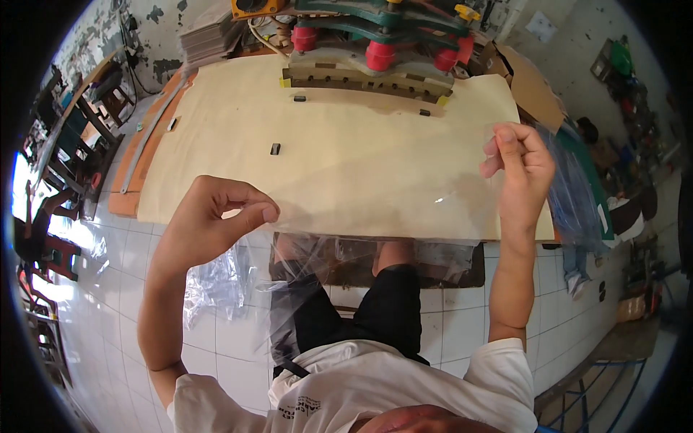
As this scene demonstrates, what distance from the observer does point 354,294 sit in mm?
1129

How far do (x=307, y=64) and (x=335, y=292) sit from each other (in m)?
1.041

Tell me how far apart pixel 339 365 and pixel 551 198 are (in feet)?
2.127

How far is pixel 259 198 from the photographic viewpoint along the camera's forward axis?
0.195 m

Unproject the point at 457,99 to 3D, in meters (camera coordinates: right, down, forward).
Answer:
(0.268, -0.325, 0.483)

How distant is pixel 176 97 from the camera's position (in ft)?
1.252

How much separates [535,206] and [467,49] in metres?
0.609

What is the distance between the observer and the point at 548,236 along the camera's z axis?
1.257 ft

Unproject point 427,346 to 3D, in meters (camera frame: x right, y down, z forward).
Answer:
(0.406, 0.706, 1.084)

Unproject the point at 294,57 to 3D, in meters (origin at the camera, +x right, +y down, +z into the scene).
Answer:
(-0.094, -0.254, 0.265)

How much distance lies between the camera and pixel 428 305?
1.136 metres

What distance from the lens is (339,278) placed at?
113.4 centimetres

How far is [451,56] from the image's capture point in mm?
264

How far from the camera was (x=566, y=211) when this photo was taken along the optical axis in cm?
38.6

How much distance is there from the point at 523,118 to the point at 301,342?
85.3 centimetres

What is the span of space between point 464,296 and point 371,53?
1315 millimetres

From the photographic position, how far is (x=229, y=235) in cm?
17.1

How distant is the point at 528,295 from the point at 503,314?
0.059 m
